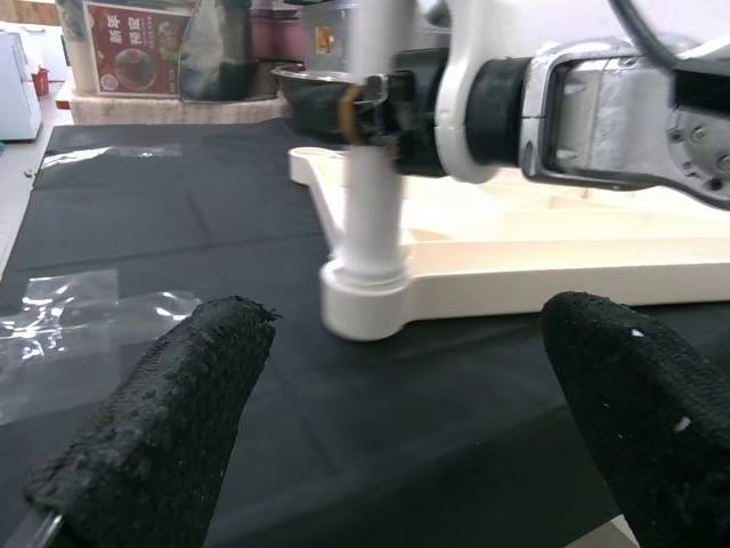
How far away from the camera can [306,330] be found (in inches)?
11.27

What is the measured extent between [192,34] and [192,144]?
0.471 metres

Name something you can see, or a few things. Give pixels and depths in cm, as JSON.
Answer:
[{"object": "white table leg", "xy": [373, 217], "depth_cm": 24.5}]

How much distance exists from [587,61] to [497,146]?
0.142 feet

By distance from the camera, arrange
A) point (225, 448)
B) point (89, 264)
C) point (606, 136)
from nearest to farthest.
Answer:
point (225, 448) < point (606, 136) < point (89, 264)

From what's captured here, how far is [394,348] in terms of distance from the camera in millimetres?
279

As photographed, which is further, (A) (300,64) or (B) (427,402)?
(A) (300,64)

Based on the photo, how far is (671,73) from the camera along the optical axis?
152 mm

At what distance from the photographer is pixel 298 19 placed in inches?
40.17

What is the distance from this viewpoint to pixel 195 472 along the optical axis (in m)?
0.067

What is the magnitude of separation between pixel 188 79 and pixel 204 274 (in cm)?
83.4

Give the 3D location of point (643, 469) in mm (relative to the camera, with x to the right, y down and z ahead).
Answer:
(41, 29, 68)

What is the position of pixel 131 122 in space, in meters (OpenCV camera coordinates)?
(-0.491, -0.316, 0.965)

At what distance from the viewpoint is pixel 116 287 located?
1.021 feet

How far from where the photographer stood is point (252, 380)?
9.3 cm

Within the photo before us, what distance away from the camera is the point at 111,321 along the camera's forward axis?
0.907 feet

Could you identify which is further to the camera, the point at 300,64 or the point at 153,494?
the point at 300,64

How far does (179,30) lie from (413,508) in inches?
41.60
